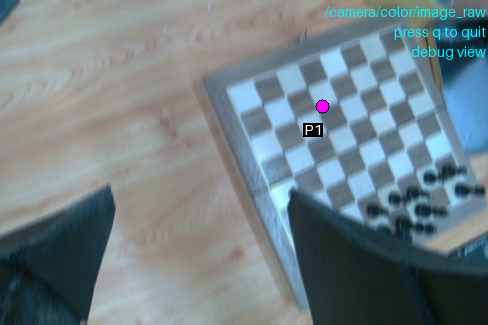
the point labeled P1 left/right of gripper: right
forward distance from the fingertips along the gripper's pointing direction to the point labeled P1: 197 mm
